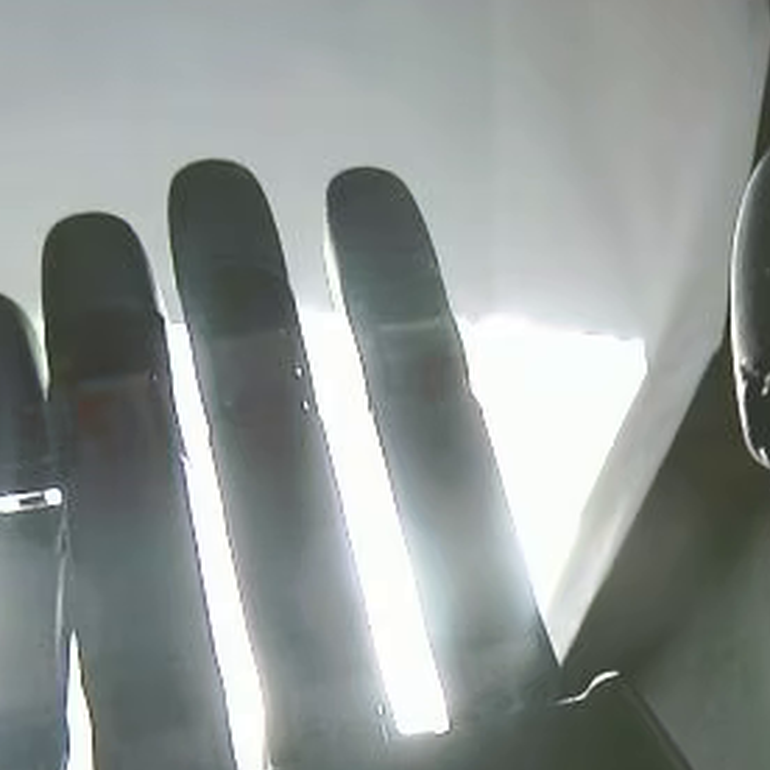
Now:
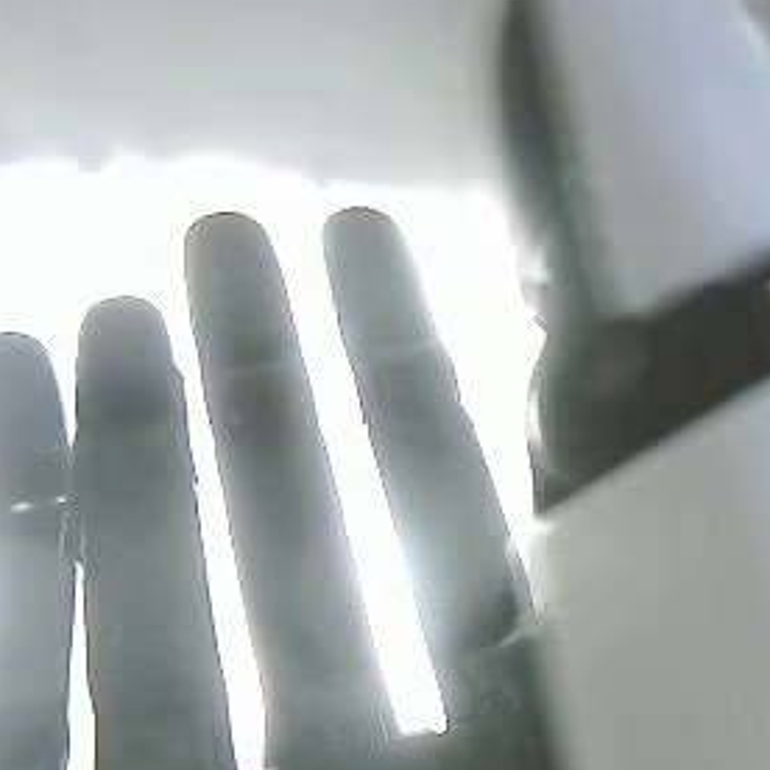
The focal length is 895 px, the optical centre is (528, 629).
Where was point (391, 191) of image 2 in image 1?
hidden
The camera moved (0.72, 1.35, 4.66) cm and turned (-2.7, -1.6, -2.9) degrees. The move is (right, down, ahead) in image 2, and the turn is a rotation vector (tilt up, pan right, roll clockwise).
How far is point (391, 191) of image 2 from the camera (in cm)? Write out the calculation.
Same point in image 1: hidden, so can't triangulate
Depth by eye ≈ 40.2 cm
